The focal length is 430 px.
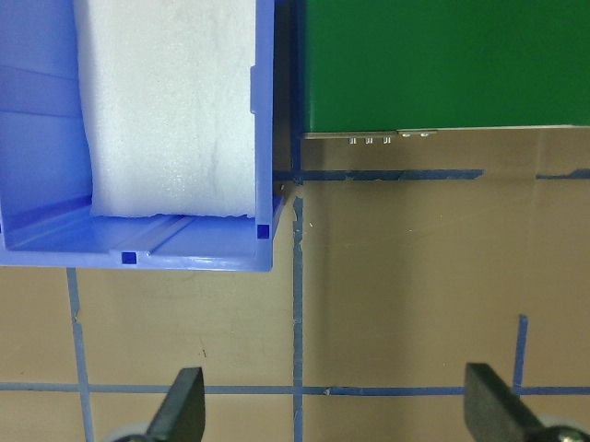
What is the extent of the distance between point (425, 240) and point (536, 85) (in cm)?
17.3

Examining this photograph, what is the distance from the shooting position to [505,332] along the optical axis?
457mm

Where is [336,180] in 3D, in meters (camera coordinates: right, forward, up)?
(0.039, 0.427, 0.042)

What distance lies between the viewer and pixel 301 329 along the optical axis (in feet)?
1.510

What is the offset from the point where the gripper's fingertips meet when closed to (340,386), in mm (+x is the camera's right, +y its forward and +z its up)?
(35, 313, -124)

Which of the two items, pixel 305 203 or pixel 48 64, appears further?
pixel 305 203

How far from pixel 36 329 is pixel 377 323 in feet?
1.219

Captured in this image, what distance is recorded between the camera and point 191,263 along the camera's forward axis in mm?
303

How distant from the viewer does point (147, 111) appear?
15.13 inches

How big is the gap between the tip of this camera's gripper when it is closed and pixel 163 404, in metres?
0.064

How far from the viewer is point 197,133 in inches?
15.24

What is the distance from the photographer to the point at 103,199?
40.0 cm

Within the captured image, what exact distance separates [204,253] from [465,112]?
0.230 meters

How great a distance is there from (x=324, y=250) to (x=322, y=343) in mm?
105

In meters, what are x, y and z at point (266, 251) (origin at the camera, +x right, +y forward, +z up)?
(-0.022, 0.303, -0.021)

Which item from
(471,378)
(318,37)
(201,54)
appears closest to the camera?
(471,378)

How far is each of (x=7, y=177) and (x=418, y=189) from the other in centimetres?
35.1

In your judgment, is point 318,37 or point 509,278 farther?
point 509,278

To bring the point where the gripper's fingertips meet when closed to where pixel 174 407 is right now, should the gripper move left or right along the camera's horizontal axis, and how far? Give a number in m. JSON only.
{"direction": "left", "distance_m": 0.047}

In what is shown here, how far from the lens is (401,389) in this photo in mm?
473

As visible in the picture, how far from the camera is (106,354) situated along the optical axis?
1.546 feet

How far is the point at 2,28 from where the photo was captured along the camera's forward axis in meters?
0.299

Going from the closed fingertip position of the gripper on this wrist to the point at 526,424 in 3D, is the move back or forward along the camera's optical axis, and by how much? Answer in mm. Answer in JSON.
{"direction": "back", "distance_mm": 51}

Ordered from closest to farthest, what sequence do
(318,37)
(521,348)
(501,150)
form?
(318,37), (501,150), (521,348)

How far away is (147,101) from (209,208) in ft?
0.361

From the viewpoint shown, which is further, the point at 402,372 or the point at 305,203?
the point at 402,372

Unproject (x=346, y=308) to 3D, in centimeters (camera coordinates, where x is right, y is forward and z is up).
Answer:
(5.2, 45.5, -9.1)
